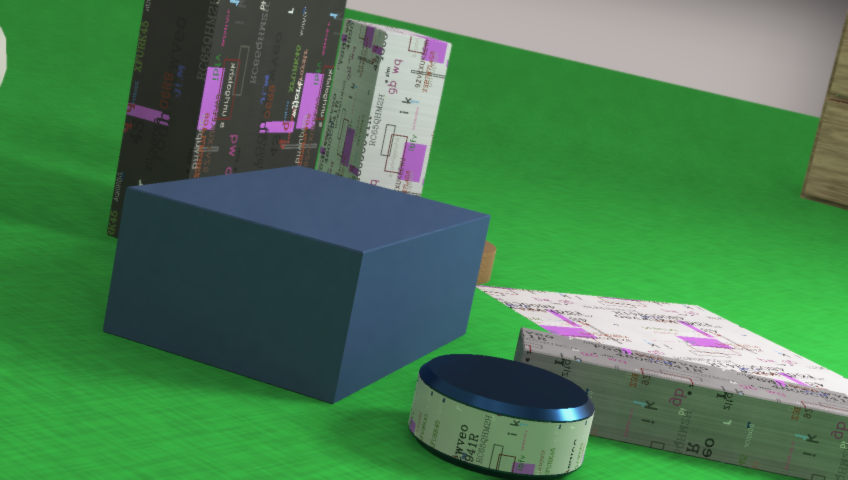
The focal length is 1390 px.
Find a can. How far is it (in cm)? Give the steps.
Position in the image: (500, 417)
Edge pixels: (413, 398), (587, 437)
Apparent size = sqrt((587 - 413)**2 + (437 - 398)**2) = 178 px
True size ~ 8.2 cm
Distance = focal length * true size / apparent size = 1390 * 8.2 / 178 = 64.0 cm
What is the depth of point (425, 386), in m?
0.641
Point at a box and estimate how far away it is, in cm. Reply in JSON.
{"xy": [700, 407], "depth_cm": 71.1}
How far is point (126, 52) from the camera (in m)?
2.260
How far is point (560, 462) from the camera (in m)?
0.631
